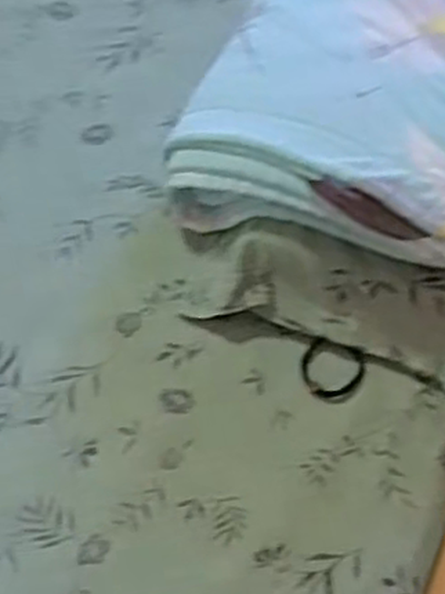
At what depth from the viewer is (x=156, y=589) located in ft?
2.768

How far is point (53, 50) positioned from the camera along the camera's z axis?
46.14 inches

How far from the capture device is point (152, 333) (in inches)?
38.85

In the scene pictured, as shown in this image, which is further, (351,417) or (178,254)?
(178,254)

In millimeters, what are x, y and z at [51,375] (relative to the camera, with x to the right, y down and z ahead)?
(-199, 93, 972)

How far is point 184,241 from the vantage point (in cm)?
104.3

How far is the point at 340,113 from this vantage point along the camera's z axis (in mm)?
875

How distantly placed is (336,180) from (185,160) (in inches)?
7.62

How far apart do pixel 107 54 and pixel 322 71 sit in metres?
0.389

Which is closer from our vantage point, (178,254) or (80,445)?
(80,445)

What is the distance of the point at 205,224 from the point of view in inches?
40.71

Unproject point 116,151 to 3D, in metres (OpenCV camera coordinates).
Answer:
(-0.135, -0.185, 1.103)

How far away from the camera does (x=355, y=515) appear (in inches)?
34.28

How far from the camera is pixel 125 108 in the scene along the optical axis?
44.60 inches

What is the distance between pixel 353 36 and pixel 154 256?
1.125 ft

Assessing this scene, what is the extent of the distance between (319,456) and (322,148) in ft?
1.084

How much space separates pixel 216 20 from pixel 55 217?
36.5 cm

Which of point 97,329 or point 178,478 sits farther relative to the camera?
point 97,329

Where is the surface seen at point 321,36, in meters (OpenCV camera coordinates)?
(0.108, -0.278, 0.921)

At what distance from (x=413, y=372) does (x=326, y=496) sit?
0.576ft

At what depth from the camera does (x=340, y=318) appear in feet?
3.067
